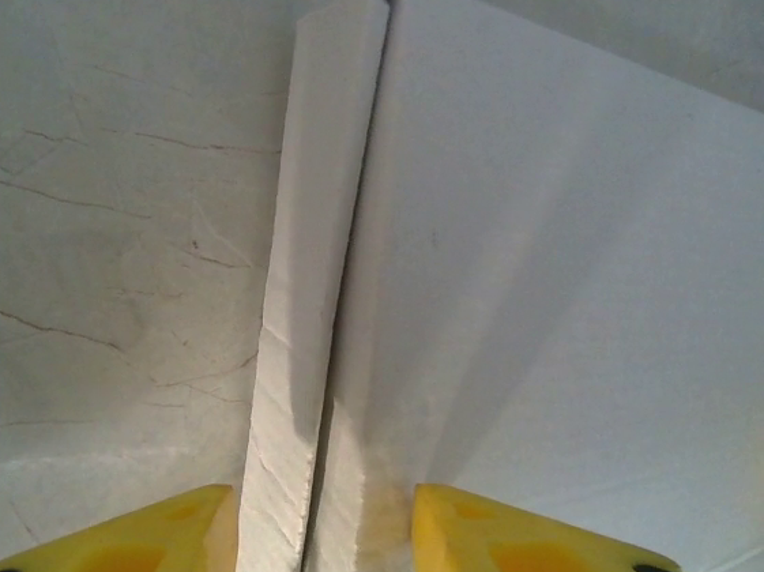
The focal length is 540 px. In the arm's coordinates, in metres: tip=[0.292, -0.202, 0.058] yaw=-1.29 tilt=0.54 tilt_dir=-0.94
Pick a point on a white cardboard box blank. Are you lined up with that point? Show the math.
White cardboard box blank: at (550, 335)
Going straight down, the gripper lands at: (300, 486)
Error right in the image ≈ 0.063 m
Error up in the image ≈ 0.019 m
Image right, in the arm's axes = (cos(yaw), sin(yaw)) = (cos(-1.29), sin(-1.29)) = (0.277, -0.961)
Image up, in the arm's axes = (-sin(yaw), cos(yaw)) = (0.961, 0.277)
Move = error right * image right + error up * image up = 0.063 * (0.277, -0.961) + 0.019 * (0.961, 0.277) = (0.036, -0.055) m
Target = tip + move = (0.292, -0.202) + (0.036, -0.055) = (0.328, -0.257) m
Length of the move = sqrt(0.036^2 + (-0.055)^2) = 0.066 m
Lined up (within 0.02 m)? 0.066 >= 0.02, so no
